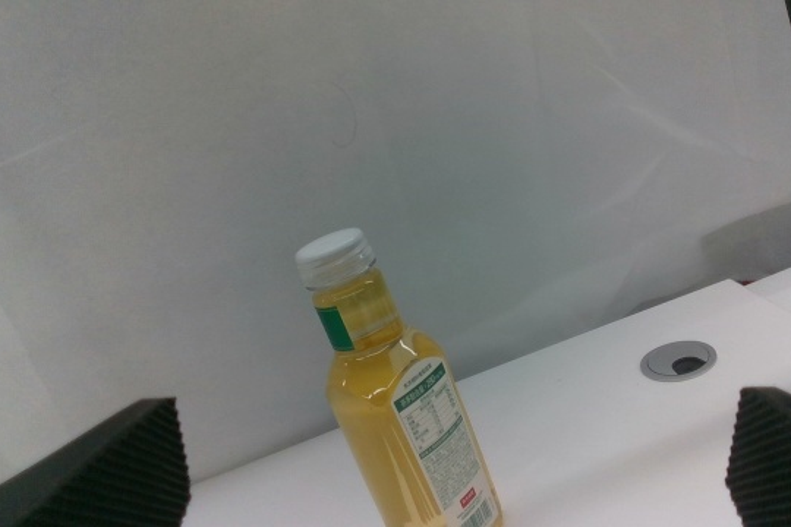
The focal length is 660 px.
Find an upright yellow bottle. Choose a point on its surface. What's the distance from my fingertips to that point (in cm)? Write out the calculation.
Where the fingertips would meet: at (468, 445), depth ≈ 11.9 cm
Upright yellow bottle: at (402, 417), depth ≈ 34.7 cm
Ahead = object depth − fingertip depth = 34.7 − 11.9 = 22.8 cm
Right of the fingertips ≈ -2.1 cm
Down from the fingertips ≈ 4.7 cm
Straight-line distance = √(ahead² + right² + down²) = √(22.8² + (-2.1)² + 4.7²) = 23.4 cm
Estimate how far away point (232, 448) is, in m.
0.601
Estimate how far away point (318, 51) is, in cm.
52.5
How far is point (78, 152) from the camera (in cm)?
51.1
